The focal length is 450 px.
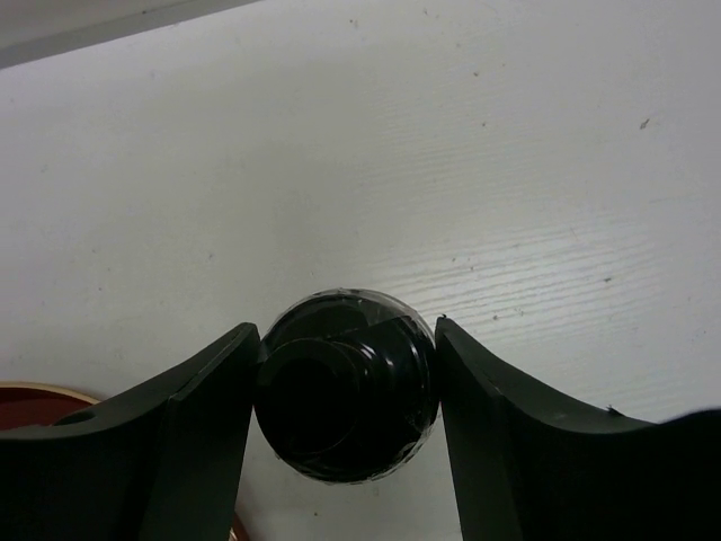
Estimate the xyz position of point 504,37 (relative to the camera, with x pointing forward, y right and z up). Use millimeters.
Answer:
(260, 84, 140)

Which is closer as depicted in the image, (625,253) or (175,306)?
(625,253)

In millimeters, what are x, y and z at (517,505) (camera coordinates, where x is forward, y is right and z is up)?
(71, 25, -37)

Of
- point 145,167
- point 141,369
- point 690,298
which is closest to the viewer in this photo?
point 690,298

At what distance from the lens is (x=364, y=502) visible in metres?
0.224

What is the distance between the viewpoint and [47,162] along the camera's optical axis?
11.09 inches

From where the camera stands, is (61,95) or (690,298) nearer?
(690,298)

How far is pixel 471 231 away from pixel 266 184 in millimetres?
121

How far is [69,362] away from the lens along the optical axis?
25.6 cm

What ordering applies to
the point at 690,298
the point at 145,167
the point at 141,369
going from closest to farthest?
the point at 690,298, the point at 141,369, the point at 145,167

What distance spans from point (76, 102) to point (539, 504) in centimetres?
34.3

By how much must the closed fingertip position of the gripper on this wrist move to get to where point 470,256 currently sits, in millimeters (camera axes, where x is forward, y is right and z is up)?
(91, 63, 29)

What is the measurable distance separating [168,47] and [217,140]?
78 millimetres

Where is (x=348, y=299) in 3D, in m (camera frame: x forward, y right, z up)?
(0.128, -0.004, -0.007)

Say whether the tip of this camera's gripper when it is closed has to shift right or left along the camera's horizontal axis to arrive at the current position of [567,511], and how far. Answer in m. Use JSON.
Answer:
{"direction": "right", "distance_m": 0.032}

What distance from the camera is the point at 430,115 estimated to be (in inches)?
10.11

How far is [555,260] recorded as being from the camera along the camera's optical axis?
0.234 metres

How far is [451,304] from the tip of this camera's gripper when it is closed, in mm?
102

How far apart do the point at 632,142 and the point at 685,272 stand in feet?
0.246

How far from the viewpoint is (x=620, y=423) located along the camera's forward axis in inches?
2.54

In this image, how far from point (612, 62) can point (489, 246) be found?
0.425 ft

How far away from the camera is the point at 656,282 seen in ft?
0.742

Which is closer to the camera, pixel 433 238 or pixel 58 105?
pixel 433 238

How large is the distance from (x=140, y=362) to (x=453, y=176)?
20.6 cm

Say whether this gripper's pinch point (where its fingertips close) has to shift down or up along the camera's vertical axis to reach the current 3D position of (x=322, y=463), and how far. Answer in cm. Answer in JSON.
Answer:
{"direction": "down", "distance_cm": 2.7}

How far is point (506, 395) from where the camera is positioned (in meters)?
0.083

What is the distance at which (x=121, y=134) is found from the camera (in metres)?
0.279
